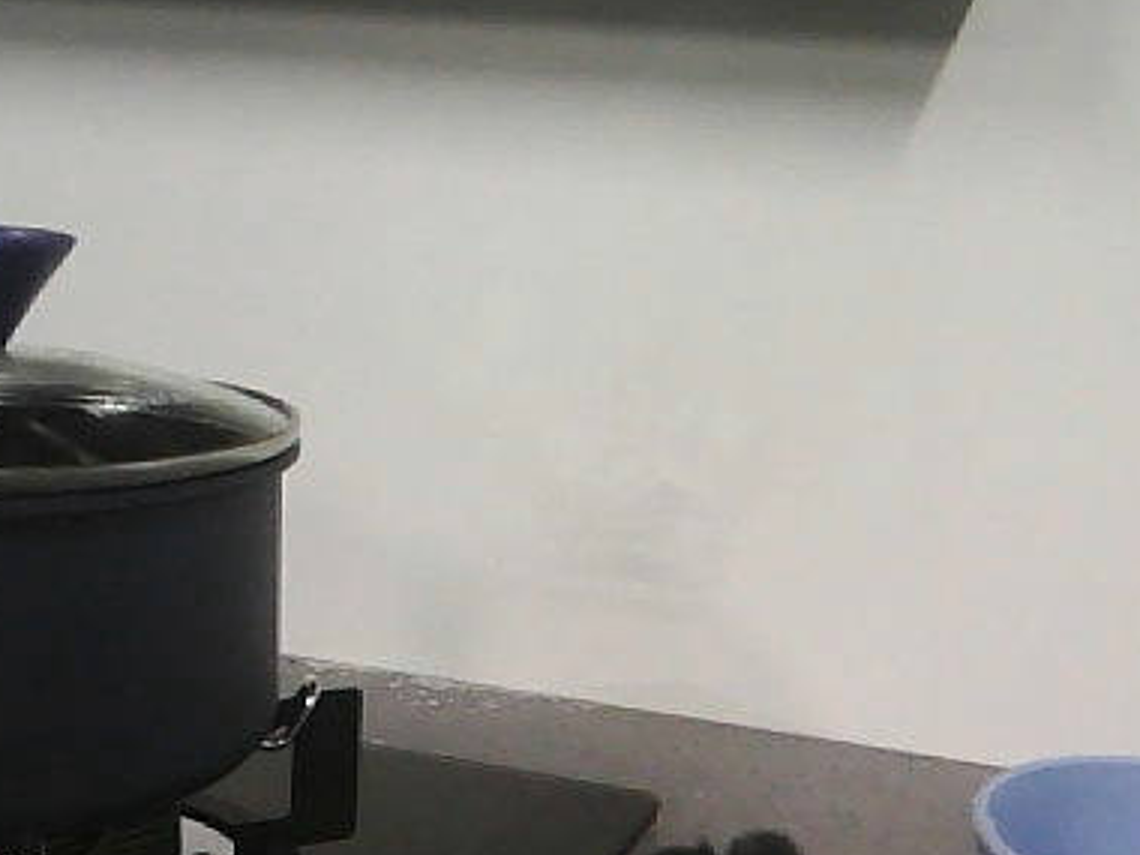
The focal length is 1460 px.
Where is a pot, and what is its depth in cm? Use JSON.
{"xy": [19, 550], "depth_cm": 31.0}
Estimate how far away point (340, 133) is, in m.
0.612
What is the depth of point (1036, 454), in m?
0.579
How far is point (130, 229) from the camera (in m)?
0.639
